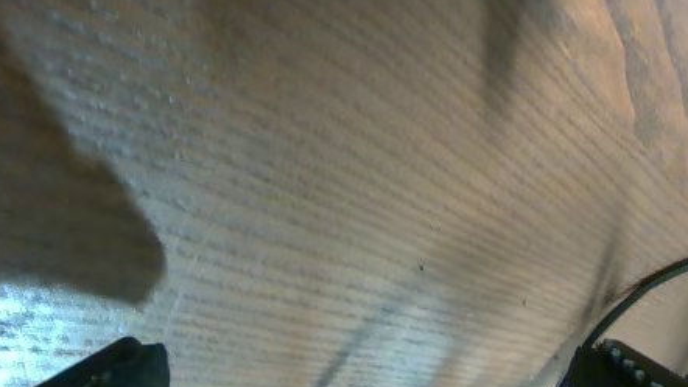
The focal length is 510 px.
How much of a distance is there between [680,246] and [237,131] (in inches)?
9.66

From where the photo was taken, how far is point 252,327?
12.7cm

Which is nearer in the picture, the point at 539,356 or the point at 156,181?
the point at 156,181

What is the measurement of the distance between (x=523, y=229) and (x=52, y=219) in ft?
0.439

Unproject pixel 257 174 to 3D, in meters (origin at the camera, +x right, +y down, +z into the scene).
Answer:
(-0.018, -0.004, 0.106)

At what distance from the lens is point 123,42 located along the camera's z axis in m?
0.082

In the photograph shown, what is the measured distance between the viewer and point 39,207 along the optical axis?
8.8 cm

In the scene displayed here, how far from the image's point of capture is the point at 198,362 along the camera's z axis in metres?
0.125

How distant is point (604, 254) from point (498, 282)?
64 mm

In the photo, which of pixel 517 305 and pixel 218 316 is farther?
pixel 517 305

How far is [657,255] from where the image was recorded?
236 mm

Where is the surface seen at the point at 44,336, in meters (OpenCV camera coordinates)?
(-0.058, 0.028, 0.101)

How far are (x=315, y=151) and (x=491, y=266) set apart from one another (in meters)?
0.086

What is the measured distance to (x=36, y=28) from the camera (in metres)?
0.075

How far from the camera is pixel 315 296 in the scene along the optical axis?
0.132 m

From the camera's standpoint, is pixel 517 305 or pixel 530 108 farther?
pixel 517 305

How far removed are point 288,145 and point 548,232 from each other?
0.111 meters

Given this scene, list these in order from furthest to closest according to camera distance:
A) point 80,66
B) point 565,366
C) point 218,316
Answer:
point 565,366 → point 218,316 → point 80,66

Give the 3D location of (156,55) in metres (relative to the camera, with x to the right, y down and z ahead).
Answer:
(-0.031, -0.023, 0.085)

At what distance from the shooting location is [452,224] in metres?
0.145

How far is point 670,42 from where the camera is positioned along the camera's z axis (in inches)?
6.09

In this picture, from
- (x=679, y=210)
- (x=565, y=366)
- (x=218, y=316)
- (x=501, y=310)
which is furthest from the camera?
(x=565, y=366)

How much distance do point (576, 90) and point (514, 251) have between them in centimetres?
5.7
